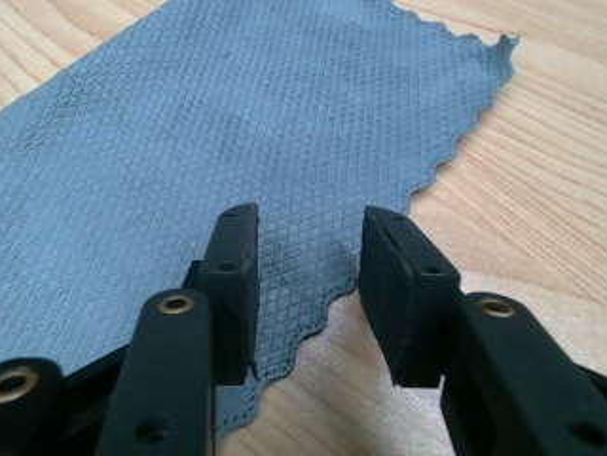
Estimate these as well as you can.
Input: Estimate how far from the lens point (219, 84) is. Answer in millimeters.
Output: 147mm
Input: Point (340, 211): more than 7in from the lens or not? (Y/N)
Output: N
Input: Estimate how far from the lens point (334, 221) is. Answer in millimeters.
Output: 122mm
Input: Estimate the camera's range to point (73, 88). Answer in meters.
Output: 0.137m
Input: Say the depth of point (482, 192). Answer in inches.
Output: 5.2in
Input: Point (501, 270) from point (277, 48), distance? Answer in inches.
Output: 4.4in
